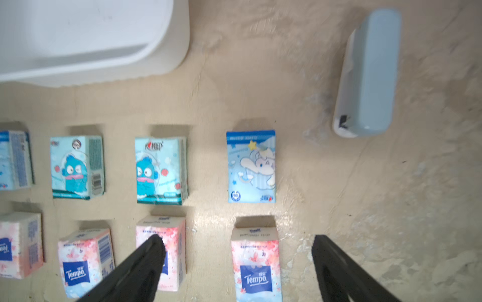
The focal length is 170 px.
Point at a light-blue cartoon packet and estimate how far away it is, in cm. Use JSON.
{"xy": [251, 148], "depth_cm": 17.8}
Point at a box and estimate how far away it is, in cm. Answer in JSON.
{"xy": [76, 152], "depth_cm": 20.4}
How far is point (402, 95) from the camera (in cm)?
18.2
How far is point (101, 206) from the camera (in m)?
0.24
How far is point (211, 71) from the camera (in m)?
0.21
